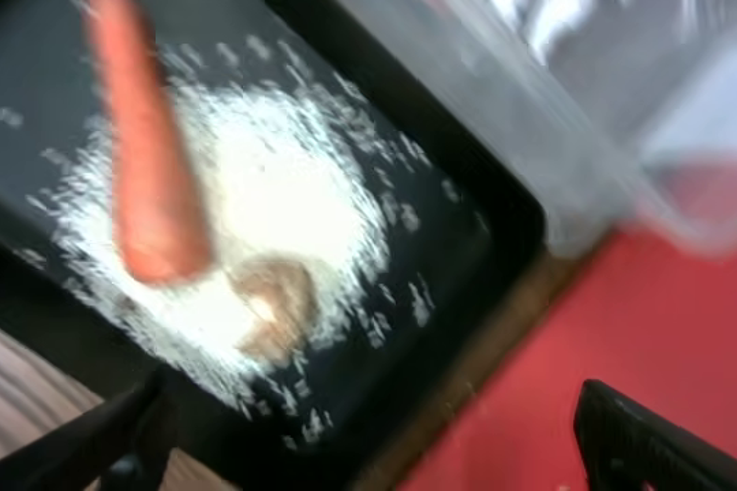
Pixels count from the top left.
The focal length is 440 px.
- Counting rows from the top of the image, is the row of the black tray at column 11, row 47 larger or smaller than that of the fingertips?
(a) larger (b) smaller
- (b) smaller
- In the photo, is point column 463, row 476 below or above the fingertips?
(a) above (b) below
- (b) below
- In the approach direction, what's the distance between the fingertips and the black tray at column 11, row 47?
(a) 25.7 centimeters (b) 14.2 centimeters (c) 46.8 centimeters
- (b) 14.2 centimeters
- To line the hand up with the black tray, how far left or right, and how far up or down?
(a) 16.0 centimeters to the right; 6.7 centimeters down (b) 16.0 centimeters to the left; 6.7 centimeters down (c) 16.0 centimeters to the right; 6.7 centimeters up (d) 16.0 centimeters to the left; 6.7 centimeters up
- (d) 16.0 centimeters to the left; 6.7 centimeters up
